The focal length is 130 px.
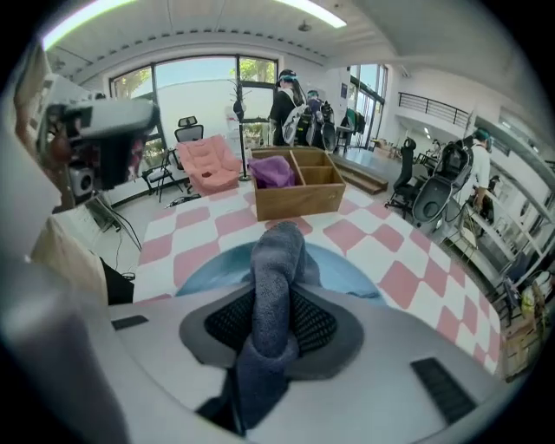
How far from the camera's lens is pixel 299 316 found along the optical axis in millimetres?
79

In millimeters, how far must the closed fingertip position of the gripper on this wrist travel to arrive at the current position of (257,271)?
19

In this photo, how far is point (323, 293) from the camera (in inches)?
3.06

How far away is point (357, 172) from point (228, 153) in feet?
8.218

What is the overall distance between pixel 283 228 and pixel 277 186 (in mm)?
134

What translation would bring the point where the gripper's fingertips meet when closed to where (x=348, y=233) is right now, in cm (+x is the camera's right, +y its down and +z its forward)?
(15.4, -2.2, 13.9)

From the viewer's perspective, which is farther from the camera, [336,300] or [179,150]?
[179,150]

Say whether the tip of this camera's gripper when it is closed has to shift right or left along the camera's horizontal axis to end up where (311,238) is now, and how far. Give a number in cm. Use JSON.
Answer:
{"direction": "right", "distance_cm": 7.3}

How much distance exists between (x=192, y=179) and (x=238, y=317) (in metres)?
1.559

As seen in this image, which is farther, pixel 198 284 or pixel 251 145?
pixel 251 145

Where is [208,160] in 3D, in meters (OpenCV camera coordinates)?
(-0.881, -0.750, 1.507)

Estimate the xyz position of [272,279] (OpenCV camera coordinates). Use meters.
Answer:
(-0.003, 0.045, 0.090)

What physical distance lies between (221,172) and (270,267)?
1707 mm

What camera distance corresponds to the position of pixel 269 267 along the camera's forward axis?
0.311ft

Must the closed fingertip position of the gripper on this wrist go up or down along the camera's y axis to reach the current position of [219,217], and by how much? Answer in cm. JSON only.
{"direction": "up", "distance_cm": 5.6}

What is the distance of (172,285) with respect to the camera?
15.2 cm

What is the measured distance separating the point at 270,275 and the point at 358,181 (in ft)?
9.158

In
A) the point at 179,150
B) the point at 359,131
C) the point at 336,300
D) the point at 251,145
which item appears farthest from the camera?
the point at 359,131

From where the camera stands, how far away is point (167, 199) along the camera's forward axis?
5.957 feet

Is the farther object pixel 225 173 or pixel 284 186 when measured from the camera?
pixel 225 173

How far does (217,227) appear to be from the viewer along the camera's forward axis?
0.830 ft

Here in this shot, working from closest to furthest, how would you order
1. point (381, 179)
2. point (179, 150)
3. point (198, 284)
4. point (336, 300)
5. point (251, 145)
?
point (336, 300)
point (198, 284)
point (179, 150)
point (381, 179)
point (251, 145)

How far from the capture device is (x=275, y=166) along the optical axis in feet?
0.743

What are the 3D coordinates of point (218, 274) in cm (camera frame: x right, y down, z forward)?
(-7.4, 7.3, 15.4)

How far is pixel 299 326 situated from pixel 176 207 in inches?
15.01

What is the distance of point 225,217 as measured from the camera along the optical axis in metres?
0.279

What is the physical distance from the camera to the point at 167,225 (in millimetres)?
252
